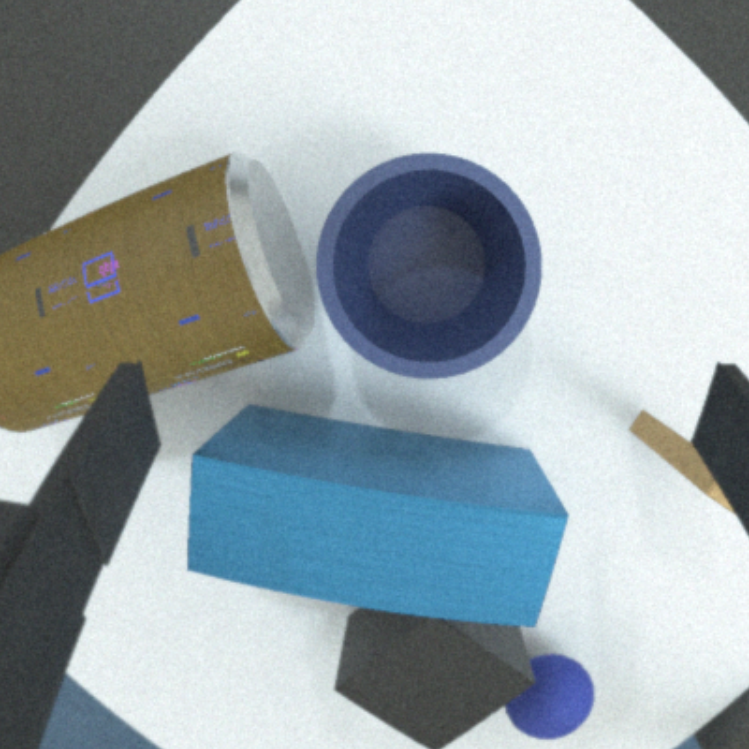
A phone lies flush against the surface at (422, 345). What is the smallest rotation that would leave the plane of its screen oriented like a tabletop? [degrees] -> 81°.
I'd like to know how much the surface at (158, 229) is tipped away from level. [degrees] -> 24°.
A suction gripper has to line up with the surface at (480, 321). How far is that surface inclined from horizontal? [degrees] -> 80°.
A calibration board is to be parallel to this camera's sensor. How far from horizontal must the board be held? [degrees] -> 12°.
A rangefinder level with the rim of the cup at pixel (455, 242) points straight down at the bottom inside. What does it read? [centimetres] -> 4.2cm.
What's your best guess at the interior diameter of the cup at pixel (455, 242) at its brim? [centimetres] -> 5.5cm.
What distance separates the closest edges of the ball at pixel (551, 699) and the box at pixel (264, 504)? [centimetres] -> 5.5cm.
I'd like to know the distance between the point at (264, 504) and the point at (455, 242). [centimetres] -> 11.0cm.
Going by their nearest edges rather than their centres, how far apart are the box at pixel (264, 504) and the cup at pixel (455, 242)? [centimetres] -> 3.1cm.
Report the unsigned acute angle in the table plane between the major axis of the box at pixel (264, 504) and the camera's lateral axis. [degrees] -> 9°.
